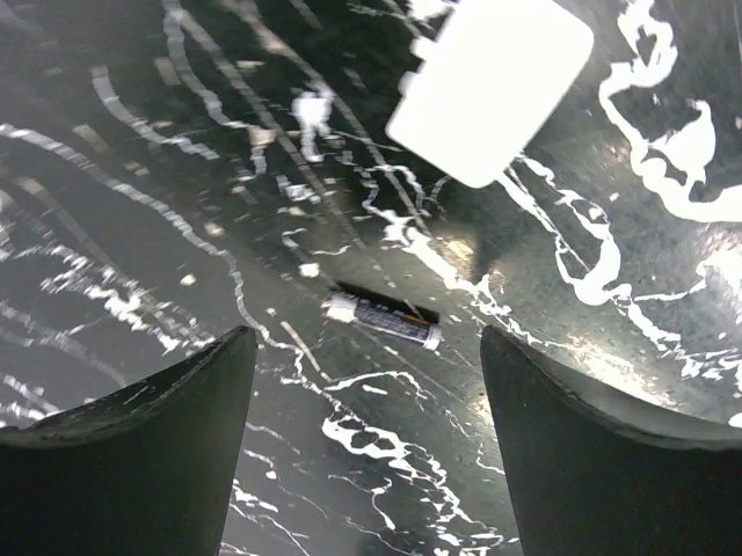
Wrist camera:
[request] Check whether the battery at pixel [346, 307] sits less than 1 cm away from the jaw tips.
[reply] Nope.
